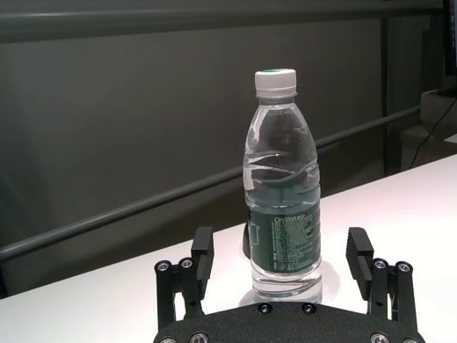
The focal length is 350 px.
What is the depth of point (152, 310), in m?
0.337
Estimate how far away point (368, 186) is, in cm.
56.6
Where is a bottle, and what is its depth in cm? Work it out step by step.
Position in the image: (283, 197)
Edges: (243, 184), (319, 184)
Apparent span = 319 - 243 = 76 px
Actual span ≈ 6.2 cm
Depth = focal length × actual span / apparent span = 350 × 6.2 / 76 = 28.6 cm
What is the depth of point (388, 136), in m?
1.402
